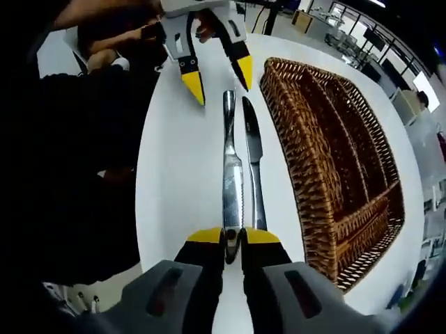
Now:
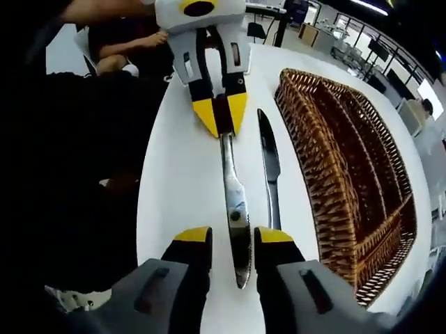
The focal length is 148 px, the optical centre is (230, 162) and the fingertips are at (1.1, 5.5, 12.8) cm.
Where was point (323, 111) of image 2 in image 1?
[307, 98]
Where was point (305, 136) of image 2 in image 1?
[286, 121]
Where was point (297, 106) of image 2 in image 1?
[279, 94]
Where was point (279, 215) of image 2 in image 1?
[262, 194]
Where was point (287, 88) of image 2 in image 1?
[270, 76]
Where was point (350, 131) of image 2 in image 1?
[333, 116]
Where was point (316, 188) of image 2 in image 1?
[296, 168]
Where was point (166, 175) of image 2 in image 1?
[161, 161]
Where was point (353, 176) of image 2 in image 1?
[336, 159]
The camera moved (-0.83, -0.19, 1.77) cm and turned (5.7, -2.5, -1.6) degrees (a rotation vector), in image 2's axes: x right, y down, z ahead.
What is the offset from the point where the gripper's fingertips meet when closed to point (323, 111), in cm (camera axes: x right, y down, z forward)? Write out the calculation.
Match in image 1: (307, 98)
Lens distortion: too large to triangulate
Estimated depth ≈ 20.9 cm
Right of the camera ≈ 16.0 cm
Down from the camera ≈ -8.8 cm
From the fingertips = (right, down, depth) - fingertips = (16.0, -8.8, 20.9) - (1.1, 5.5, 12.8) = (14.9, -14.3, 8.1) cm
Between the fingers? no
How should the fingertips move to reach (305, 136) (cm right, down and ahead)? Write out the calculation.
Match in image 1: (286, 121)
Lens distortion: too large to triangulate
Estimated depth ≈ 15.2 cm
Right of the camera ≈ 8.6 cm
Down from the camera ≈ -2.9 cm
From the fingertips = (right, down, depth) - fingertips = (8.6, -2.9, 15.2) - (1.1, 5.5, 12.8) = (7.5, -8.4, 2.4) cm
Between the fingers? no
